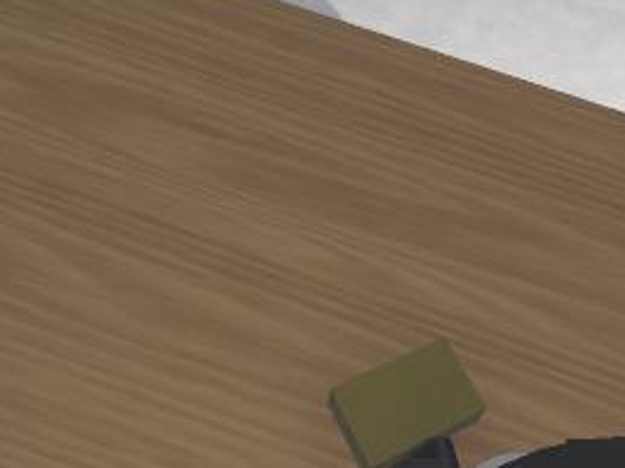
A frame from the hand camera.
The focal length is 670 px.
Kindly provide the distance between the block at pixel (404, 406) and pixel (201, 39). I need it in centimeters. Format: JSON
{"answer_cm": 22.6}
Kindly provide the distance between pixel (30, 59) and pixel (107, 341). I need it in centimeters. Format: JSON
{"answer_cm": 16.2}
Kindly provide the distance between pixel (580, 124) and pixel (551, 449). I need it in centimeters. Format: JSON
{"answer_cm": 30.8}
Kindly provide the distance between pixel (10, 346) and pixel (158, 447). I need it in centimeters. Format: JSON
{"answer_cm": 7.2}
